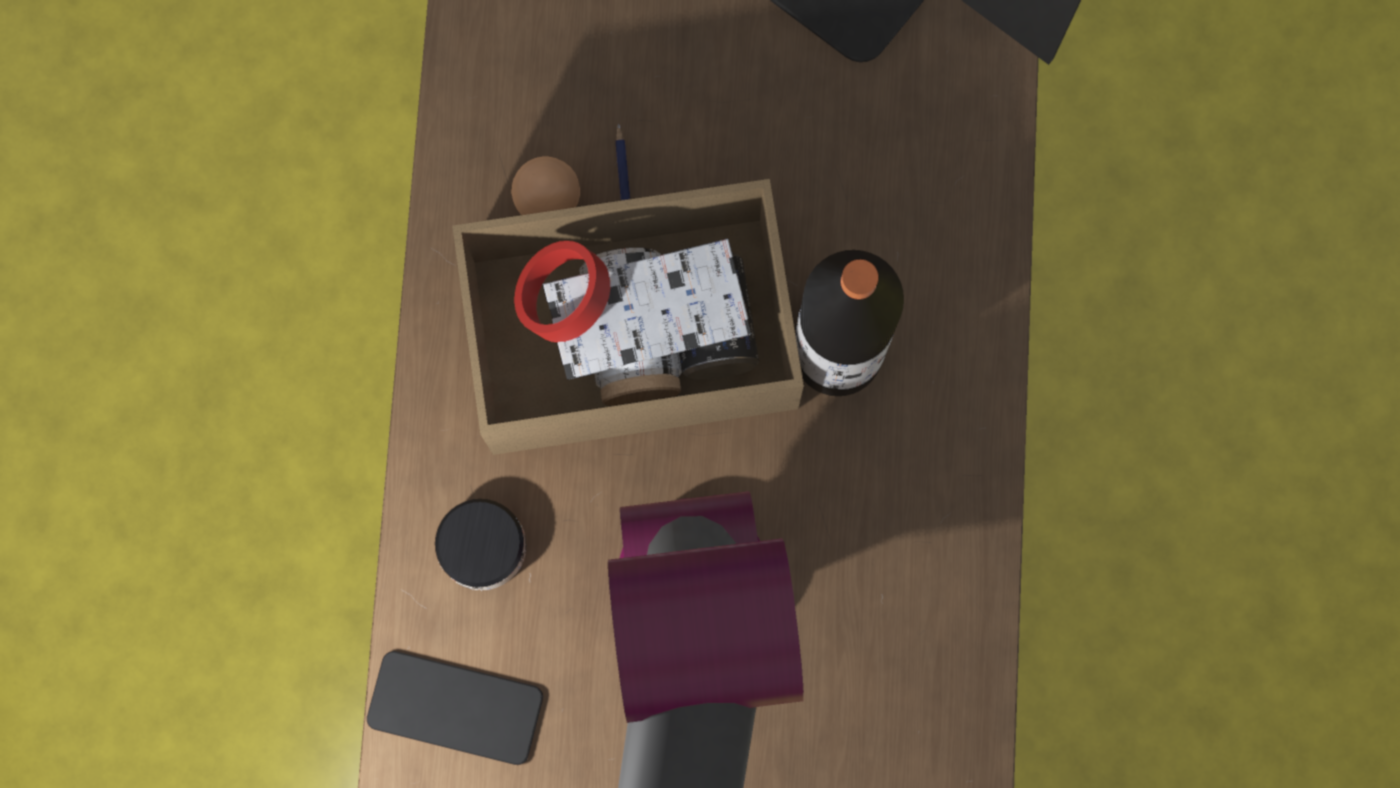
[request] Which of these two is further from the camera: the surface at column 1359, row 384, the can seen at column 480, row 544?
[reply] surface at column 1359, row 384
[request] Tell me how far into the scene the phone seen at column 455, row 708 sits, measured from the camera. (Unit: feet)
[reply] 6.7
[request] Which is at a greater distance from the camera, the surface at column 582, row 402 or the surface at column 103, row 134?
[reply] surface at column 103, row 134
